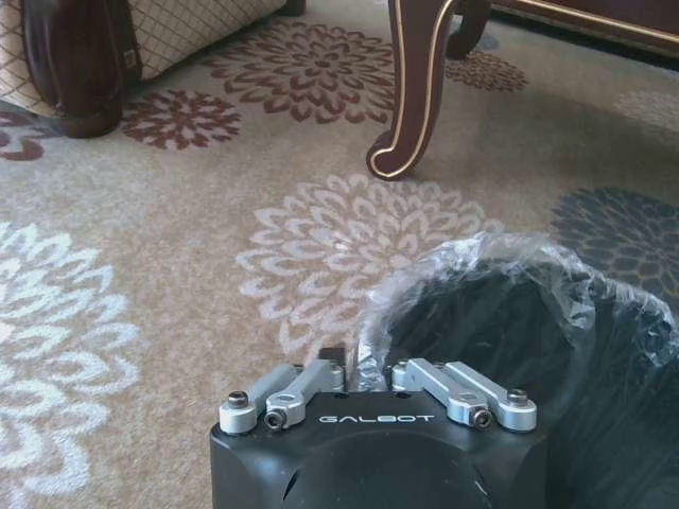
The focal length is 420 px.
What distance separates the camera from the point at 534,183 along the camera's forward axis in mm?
810

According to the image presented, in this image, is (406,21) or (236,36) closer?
(406,21)

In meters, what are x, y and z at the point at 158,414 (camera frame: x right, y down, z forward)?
(-0.184, 0.154, 0.417)

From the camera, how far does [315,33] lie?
1.185 m

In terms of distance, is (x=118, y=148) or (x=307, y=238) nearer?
(x=307, y=238)

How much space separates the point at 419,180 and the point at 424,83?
18.7 centimetres

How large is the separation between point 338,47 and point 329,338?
0.926m

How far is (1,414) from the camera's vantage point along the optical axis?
0.395 meters

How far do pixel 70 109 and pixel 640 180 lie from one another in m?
1.083

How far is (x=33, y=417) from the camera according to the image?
39.8 cm

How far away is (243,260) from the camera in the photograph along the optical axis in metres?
0.572

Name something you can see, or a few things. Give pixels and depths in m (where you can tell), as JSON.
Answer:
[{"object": "curved table leg", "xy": [408, 95], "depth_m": 0.641}, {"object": "bin", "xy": [530, 350]}]

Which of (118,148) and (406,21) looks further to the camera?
(118,148)

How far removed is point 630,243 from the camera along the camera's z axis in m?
0.726

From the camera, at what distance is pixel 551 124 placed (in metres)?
1.005

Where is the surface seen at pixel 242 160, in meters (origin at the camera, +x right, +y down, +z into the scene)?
(-0.173, -0.174, 0.726)

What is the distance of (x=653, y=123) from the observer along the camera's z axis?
110.0 centimetres

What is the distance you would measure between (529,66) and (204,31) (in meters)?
0.953
